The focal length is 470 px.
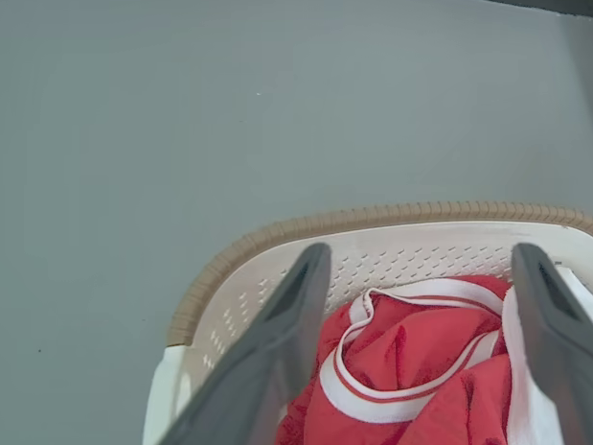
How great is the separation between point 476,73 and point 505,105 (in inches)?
1.89

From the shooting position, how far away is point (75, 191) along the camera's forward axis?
38.5cm

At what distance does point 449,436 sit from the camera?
254 mm

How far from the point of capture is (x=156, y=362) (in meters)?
0.347

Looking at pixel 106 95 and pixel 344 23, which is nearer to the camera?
pixel 106 95

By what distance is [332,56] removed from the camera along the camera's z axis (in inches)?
18.26

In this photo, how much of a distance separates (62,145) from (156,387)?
261 mm

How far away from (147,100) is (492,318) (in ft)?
1.073

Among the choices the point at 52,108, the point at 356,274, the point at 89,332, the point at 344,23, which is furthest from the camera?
the point at 344,23

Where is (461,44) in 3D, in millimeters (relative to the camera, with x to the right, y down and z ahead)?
(180, -199, 495)

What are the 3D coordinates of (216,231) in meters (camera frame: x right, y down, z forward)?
(-0.059, 0.007, 0.386)

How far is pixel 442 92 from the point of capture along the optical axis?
1.530ft

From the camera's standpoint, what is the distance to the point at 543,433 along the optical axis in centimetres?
24.0

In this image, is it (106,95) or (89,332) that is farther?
(106,95)

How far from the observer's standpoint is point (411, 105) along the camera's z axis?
455mm

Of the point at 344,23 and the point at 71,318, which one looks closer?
the point at 71,318

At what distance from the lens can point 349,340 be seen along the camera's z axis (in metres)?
0.299

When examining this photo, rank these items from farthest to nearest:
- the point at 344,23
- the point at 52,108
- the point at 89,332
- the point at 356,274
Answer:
1. the point at 344,23
2. the point at 52,108
3. the point at 89,332
4. the point at 356,274

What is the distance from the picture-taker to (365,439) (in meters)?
0.277

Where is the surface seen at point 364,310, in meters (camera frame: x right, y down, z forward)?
(0.045, 0.059, 0.308)

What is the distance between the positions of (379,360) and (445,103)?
29.7 cm

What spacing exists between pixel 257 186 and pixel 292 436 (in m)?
0.200

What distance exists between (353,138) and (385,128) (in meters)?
0.036
